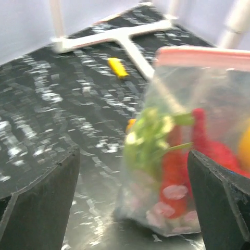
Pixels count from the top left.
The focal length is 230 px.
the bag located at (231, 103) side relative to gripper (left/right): right
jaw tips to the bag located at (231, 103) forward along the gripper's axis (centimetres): 4.8
